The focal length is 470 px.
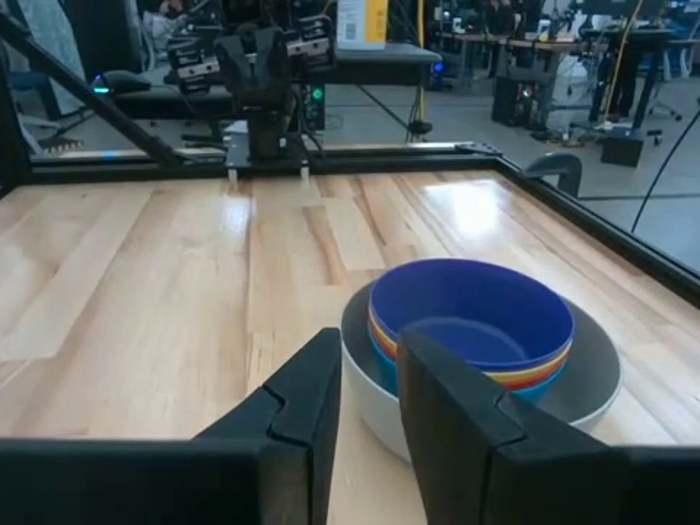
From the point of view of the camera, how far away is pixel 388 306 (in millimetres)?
311

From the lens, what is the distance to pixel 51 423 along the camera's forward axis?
0.280 metres

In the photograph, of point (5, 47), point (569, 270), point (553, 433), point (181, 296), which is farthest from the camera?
point (5, 47)

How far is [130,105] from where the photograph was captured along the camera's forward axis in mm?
1045

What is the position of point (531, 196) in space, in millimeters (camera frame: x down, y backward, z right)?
(-93, -676, 255)

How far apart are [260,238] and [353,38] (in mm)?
773

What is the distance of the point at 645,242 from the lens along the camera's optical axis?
506 millimetres

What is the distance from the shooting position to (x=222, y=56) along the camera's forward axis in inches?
20.11

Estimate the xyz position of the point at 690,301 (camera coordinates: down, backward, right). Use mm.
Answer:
(35, -432, 305)

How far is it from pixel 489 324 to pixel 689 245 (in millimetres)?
3066

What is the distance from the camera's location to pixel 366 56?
3.494ft

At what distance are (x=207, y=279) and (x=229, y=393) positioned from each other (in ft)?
0.526

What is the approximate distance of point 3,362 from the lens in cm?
32.9

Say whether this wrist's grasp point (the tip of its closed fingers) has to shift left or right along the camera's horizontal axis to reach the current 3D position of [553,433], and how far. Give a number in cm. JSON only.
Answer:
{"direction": "right", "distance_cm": 2.0}

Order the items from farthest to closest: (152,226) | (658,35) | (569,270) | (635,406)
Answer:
(658,35) → (152,226) → (569,270) → (635,406)

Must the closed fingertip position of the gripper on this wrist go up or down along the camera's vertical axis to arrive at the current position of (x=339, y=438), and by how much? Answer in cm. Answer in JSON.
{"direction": "down", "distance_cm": 8.5}

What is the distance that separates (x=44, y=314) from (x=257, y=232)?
22.8cm

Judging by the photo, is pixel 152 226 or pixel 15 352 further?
pixel 152 226

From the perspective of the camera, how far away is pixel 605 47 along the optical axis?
449.2 centimetres

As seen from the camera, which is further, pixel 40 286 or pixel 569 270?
pixel 569 270

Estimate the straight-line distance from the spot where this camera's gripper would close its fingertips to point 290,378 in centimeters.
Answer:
3.6

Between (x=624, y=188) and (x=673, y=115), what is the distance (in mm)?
2117

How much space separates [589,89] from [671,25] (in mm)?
805

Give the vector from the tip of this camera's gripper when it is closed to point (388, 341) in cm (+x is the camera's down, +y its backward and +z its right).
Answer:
(2.4, -15.2, 1.4)

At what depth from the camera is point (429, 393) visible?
85 millimetres

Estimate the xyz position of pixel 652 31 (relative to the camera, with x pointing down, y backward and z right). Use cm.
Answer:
(-205.1, -427.4, 268.2)
